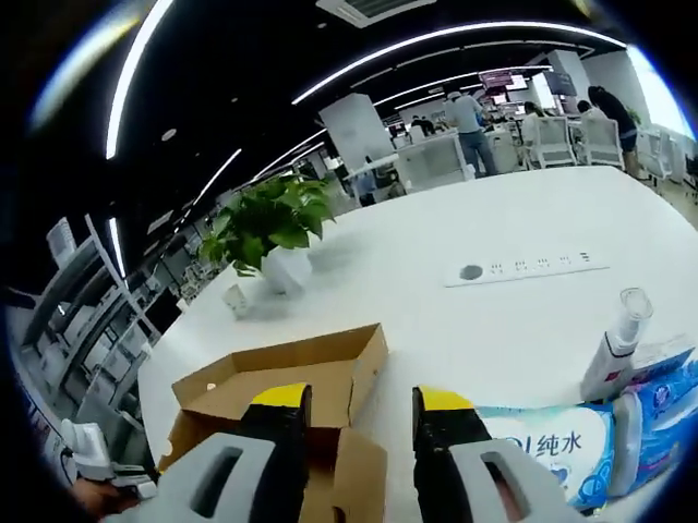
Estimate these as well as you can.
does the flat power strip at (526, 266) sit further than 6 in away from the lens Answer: Yes
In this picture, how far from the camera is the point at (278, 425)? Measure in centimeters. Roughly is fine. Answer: It's 7 cm away.
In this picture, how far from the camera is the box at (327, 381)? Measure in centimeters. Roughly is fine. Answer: Close to 26 cm.
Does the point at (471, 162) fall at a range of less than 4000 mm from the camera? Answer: Yes
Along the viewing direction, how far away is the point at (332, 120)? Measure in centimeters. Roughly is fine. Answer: It's about 425 cm away.
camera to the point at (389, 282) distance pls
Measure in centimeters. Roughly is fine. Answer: About 44 cm.
